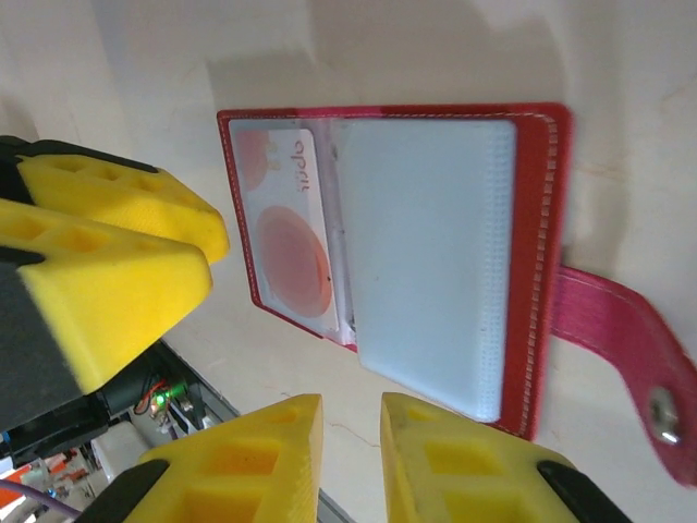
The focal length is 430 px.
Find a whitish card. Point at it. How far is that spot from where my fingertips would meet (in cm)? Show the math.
Where the fingertips would meet: at (352, 414), depth ~ 9.4 cm
Whitish card: at (285, 240), depth ~ 18.9 cm
Ahead = object depth - fingertip depth = 18.9 - 9.4 = 9.5 cm
Right of the fingertips ~ -2.8 cm
Down from the fingertips ~ -4.3 cm
Total distance = sqrt(ahead**2 + right**2 + down**2) = sqrt(9.5**2 + (-2.8)**2 + (-4.3)**2) = 10.8 cm
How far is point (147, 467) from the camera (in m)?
0.061
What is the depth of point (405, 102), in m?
0.129
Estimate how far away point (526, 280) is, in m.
0.112
